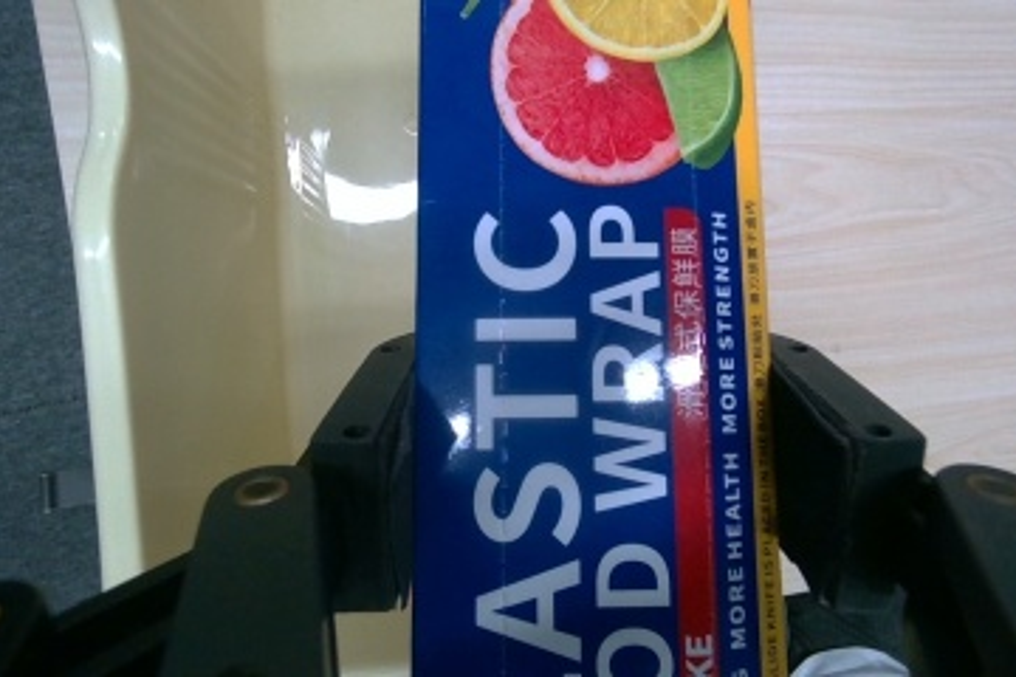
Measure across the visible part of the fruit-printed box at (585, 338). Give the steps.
Physical size ≈ 5.0 cm
Edge pixels: (419, 338), (766, 338)
Size in pixels = 766 − 419 = 347 px
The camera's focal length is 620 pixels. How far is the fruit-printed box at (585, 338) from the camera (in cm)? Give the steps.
Depth = focal length × physical size ÷ size in pixels = 620 × 5.0 ÷ 347 = 8.9 cm
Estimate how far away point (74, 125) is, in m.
0.288
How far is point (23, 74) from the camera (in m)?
0.879
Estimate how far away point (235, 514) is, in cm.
6.2
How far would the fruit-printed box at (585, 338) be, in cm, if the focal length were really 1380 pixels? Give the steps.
Depth = focal length × physical size ÷ size in pixels = 1380 × 5.0 ÷ 347 = 19.9 cm
